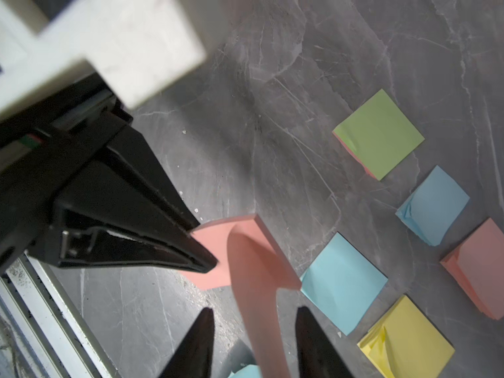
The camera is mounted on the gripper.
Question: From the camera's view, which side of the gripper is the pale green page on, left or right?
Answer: right

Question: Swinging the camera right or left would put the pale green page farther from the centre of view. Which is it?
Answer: left

